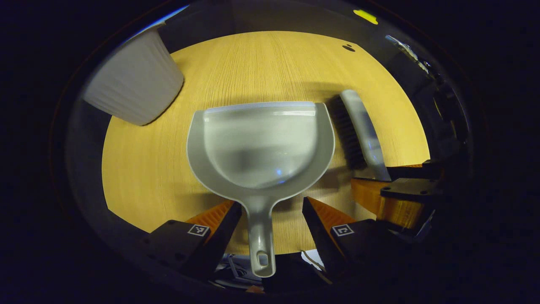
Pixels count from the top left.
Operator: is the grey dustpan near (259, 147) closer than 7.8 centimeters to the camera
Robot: No.
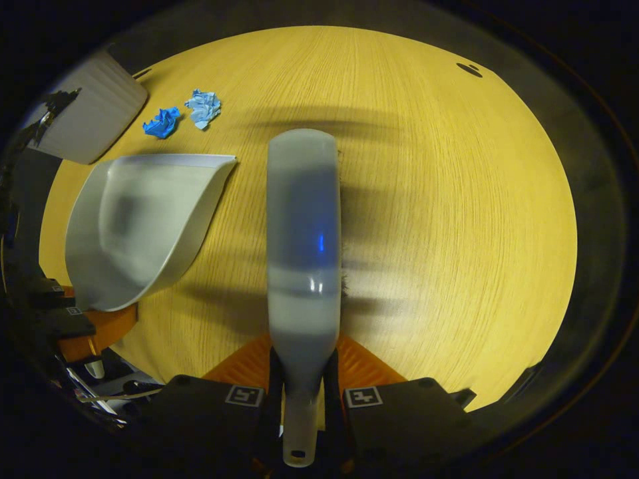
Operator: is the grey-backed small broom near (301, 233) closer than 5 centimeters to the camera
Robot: No.
